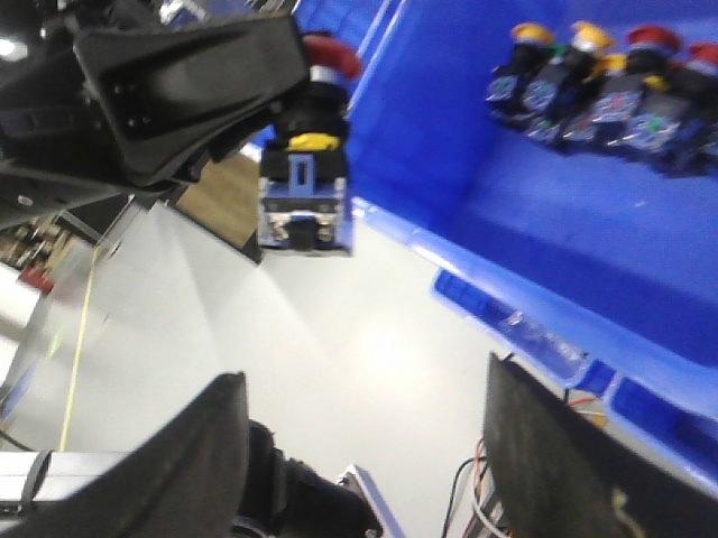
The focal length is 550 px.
Input: How far is the blue bin at pixel (581, 257) from where the fingertips are? I need it in cm. Just the number.
Output: 36.7
